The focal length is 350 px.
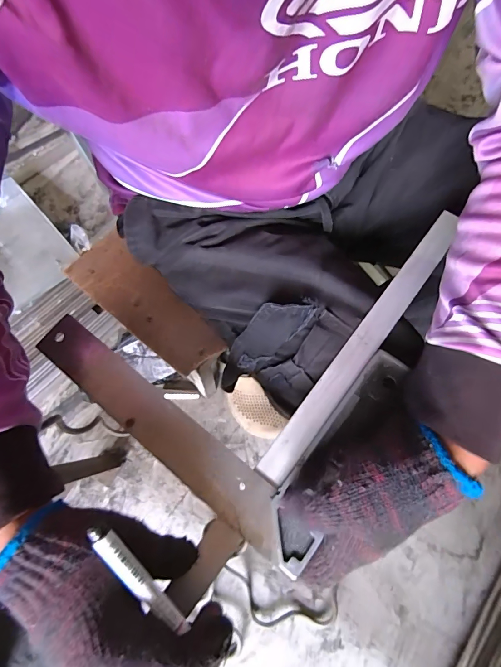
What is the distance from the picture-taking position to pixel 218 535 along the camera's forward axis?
0.891 feet

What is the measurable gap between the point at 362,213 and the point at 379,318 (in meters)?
0.146

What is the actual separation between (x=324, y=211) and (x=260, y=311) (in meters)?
0.129

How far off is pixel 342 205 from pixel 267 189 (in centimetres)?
11.6

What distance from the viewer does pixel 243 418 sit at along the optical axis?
26.93 inches

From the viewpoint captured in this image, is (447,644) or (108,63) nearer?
(108,63)

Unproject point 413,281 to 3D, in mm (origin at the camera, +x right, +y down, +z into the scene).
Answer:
(154, -49, 335)

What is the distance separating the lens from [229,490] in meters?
0.283

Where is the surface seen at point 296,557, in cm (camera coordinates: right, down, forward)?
(3.4, 16.5, 26.0)

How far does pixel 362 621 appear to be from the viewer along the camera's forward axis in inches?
23.54

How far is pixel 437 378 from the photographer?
24.8 cm

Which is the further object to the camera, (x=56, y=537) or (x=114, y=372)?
(x=114, y=372)

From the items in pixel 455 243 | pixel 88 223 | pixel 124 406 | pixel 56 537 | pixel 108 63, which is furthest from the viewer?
pixel 88 223

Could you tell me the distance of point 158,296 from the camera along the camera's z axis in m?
0.547

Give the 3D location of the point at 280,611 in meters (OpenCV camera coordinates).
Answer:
(0.050, 0.470, 0.598)

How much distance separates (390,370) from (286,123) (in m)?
0.221

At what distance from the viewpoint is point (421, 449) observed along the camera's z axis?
22.6 centimetres

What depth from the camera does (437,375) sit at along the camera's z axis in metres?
0.250

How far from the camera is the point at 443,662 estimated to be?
582mm

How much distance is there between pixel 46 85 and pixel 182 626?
1.081 feet

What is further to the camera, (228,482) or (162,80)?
(228,482)

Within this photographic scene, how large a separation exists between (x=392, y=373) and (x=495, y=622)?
2.008 feet

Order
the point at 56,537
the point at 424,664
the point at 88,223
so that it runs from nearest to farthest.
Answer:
the point at 56,537 → the point at 424,664 → the point at 88,223
